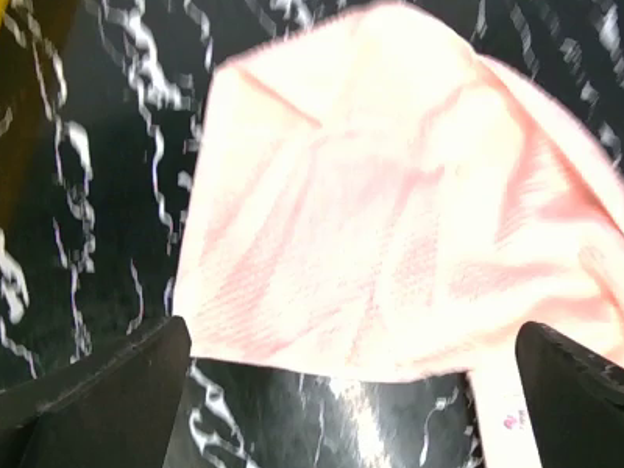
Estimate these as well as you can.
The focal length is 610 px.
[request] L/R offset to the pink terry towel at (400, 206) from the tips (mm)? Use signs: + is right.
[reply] 26
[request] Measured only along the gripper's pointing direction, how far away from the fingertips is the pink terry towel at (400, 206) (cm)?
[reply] 19.5
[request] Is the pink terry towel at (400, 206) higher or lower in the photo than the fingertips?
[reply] higher
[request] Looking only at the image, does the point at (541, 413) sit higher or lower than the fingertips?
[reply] lower
